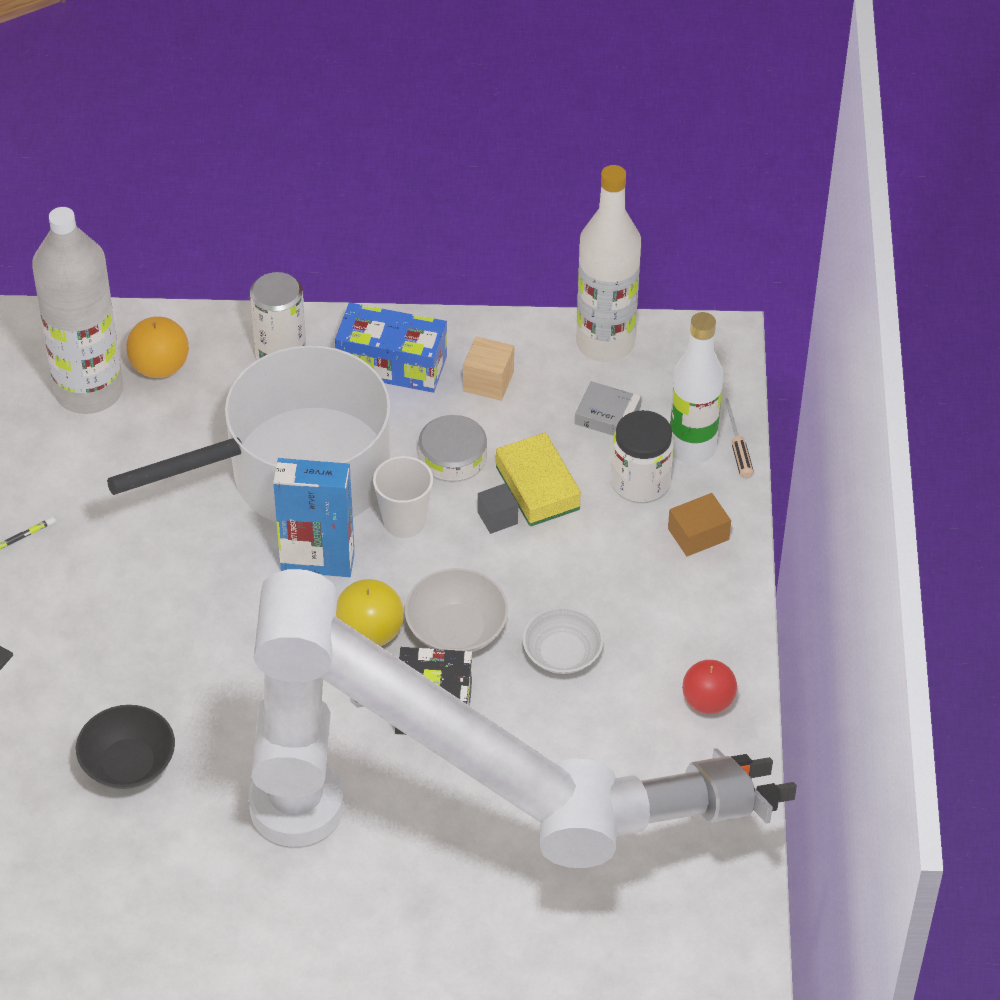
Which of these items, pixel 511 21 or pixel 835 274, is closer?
pixel 835 274

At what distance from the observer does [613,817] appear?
10.335 ft

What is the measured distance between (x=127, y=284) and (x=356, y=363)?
1281 mm

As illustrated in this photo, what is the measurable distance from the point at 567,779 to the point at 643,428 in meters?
0.595

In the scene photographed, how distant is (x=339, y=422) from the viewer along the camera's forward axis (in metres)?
3.715

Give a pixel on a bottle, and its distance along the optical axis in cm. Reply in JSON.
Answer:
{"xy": [697, 394], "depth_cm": 357.8}

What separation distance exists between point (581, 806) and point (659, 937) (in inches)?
8.71

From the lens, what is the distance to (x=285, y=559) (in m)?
3.551

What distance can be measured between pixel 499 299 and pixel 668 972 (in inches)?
71.11

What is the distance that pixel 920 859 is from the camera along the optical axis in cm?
269.8

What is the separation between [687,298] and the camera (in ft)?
15.813

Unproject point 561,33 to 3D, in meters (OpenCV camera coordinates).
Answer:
(0.109, -0.824, 5.216)

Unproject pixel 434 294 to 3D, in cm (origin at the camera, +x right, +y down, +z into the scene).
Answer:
(-10.7, -33.6, 482.2)

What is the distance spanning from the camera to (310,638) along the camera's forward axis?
3032mm

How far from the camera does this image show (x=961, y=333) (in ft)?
15.666

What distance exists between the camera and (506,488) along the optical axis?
360.6cm

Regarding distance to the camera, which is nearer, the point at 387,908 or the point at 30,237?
the point at 387,908

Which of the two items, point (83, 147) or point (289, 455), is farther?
point (83, 147)

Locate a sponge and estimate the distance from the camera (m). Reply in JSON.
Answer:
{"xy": [538, 479], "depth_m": 3.618}
